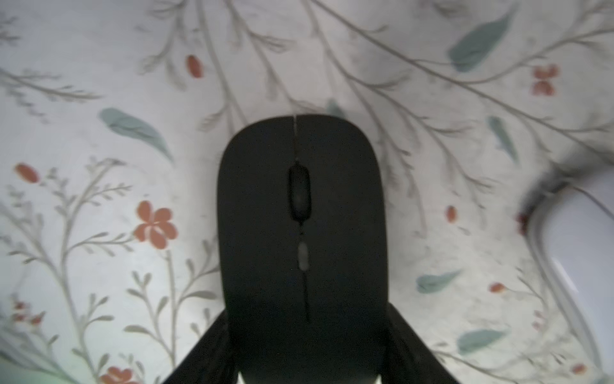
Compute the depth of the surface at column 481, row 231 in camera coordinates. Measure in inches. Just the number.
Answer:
4.2
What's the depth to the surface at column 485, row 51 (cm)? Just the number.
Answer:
9.3
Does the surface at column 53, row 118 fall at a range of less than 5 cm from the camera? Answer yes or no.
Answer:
No.
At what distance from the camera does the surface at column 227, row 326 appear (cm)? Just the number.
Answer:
8.0
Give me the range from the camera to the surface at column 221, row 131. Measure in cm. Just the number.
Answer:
8.9
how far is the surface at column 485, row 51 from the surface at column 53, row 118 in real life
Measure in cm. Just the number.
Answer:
17.8
